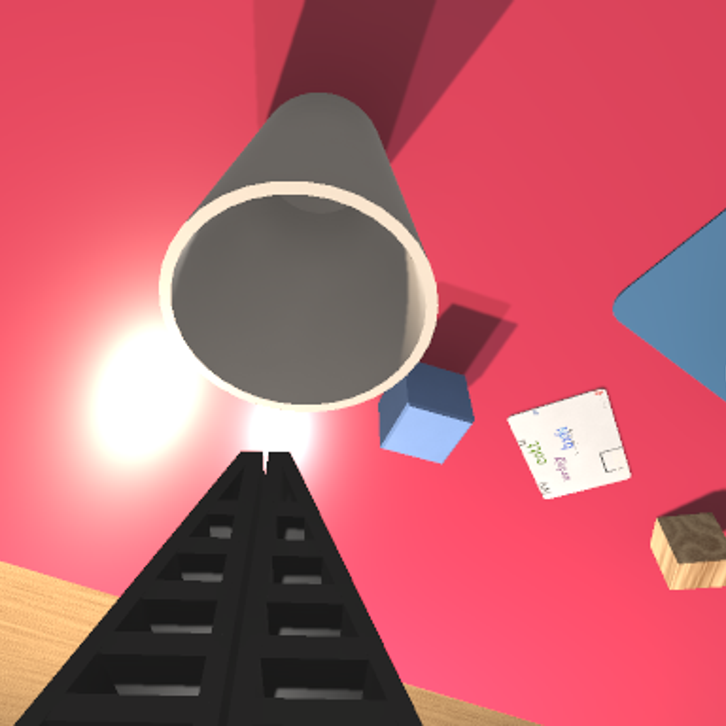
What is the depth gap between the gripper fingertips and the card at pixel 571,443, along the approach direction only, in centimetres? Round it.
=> 15 centimetres
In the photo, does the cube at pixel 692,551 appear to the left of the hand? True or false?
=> False
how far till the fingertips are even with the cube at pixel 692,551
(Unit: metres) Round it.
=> 0.13 metres
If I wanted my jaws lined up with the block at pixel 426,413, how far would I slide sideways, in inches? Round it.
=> Right 2 inches
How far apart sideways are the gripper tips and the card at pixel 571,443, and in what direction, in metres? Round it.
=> Right 0.15 metres
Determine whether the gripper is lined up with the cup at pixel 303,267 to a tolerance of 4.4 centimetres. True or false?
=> True
